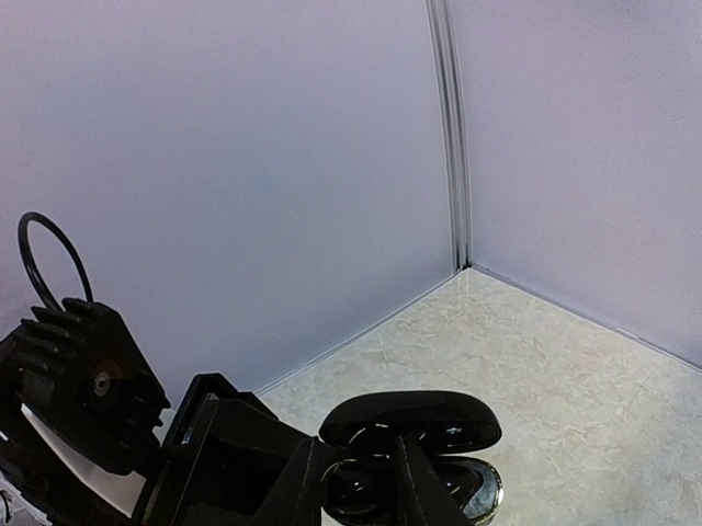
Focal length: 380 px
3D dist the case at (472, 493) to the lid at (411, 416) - 28 millimeters
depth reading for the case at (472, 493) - 83 millimeters
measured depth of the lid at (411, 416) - 98 millimeters
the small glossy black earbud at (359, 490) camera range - 94 millimeters
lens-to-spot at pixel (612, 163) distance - 443 millimeters
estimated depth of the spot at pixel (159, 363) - 489 millimeters
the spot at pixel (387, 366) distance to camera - 566 millimeters
